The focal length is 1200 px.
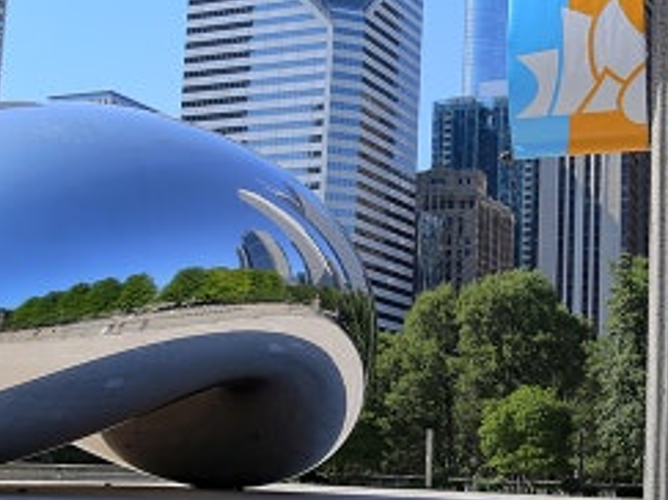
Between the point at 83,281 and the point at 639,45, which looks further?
the point at 83,281

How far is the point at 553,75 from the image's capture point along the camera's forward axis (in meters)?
6.28

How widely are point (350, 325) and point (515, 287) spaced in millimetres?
47597

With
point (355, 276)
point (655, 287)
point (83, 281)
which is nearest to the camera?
point (655, 287)

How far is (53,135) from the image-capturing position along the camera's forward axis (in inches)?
801

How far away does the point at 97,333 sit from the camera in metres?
19.3

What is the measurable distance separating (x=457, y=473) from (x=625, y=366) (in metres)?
13.9

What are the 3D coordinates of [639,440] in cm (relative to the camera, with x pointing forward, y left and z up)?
(5154, -1340, -838)

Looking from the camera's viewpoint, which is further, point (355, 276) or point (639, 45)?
point (355, 276)

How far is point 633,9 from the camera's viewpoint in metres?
6.05

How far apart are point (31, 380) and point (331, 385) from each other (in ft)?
18.9

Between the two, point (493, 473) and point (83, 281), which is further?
point (493, 473)

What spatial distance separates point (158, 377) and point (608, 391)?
39.0m

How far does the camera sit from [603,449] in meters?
57.7

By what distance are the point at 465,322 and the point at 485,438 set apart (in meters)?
13.1

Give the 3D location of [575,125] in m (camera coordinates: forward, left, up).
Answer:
(6.30, -1.28, 0.66)

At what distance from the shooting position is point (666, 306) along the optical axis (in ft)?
17.8

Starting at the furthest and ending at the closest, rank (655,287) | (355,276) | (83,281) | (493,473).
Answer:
(493,473) > (355,276) > (83,281) > (655,287)

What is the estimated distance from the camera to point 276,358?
2154 centimetres

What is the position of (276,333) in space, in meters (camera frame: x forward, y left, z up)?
(21.07, 0.98, -1.46)

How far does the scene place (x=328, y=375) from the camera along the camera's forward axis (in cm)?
2258

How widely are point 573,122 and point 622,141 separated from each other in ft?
1.11

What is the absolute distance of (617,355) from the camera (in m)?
55.7
